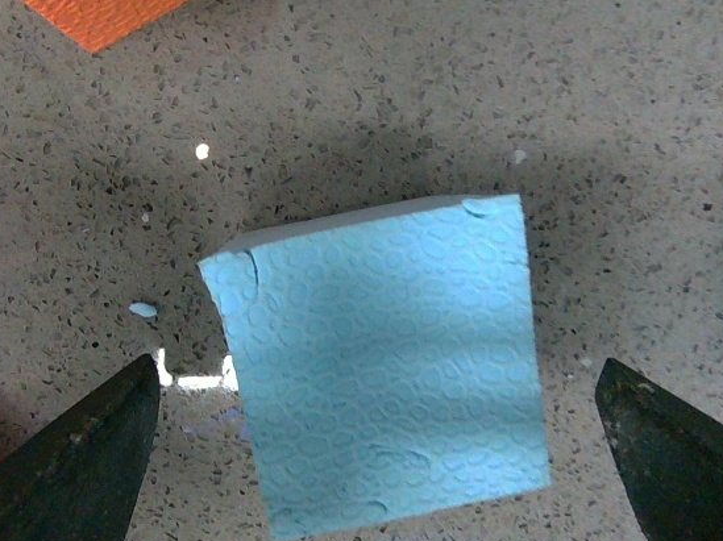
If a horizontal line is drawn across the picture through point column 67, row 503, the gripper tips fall above it.
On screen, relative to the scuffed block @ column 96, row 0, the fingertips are lower.
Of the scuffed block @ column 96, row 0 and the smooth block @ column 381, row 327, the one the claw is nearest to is the smooth block.
